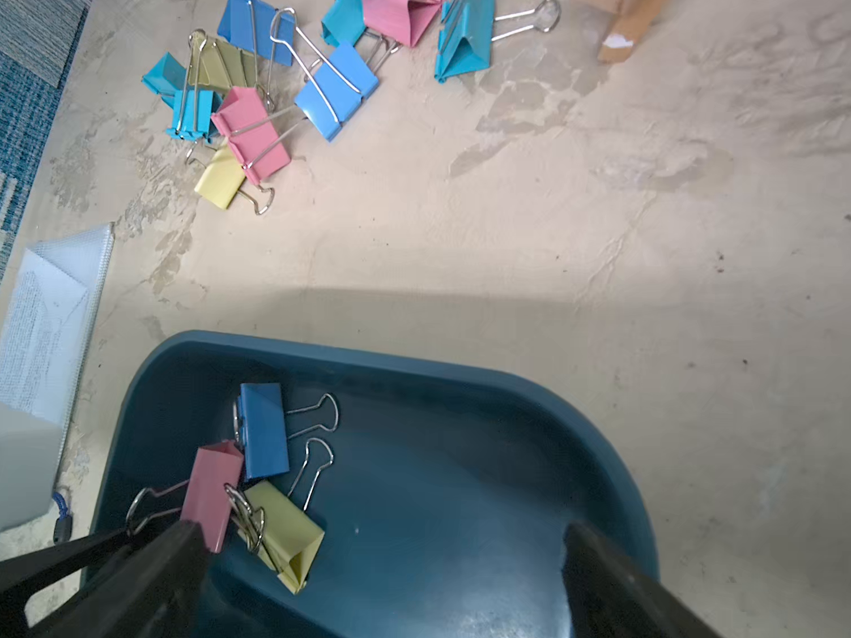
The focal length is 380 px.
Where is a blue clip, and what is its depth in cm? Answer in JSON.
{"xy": [341, 23], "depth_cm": 27.4}
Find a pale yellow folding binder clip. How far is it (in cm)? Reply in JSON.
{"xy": [281, 535], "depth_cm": 20.6}
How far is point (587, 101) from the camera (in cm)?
20.0
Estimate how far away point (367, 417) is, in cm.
21.5
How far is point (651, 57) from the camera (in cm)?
19.1
